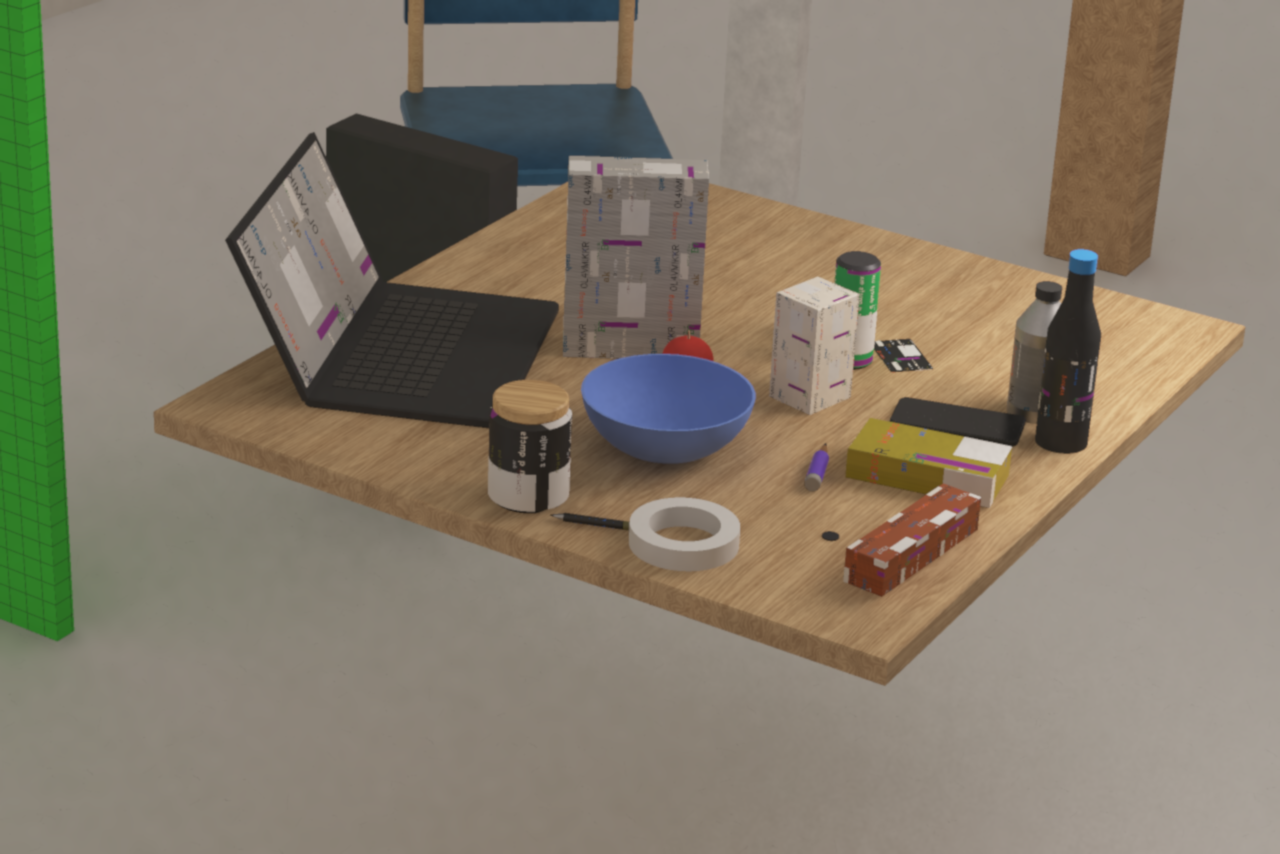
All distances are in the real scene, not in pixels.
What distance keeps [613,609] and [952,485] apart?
1.42 meters

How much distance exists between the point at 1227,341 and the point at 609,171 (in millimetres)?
809

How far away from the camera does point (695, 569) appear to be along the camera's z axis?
2.98 m

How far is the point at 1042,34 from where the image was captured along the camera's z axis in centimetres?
703.3

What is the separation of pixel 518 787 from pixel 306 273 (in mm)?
989

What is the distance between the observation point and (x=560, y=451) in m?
3.05

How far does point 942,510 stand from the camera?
303.5 centimetres

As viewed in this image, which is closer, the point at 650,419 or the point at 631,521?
the point at 631,521

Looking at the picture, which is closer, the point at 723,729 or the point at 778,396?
the point at 778,396

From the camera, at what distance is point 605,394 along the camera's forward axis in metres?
3.25

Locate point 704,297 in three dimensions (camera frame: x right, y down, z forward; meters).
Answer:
(0.080, -0.161, 3.595)

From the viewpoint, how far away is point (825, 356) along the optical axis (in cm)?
329.4

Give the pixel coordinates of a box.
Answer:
(927, 460)

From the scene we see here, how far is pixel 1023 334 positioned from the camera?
10.768 feet

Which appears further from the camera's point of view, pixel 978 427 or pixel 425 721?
pixel 425 721

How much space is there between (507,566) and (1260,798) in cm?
123.8

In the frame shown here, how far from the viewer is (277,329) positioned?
10.651 feet

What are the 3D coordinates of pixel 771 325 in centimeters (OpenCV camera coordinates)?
(16.1, -12.4, 352.9)
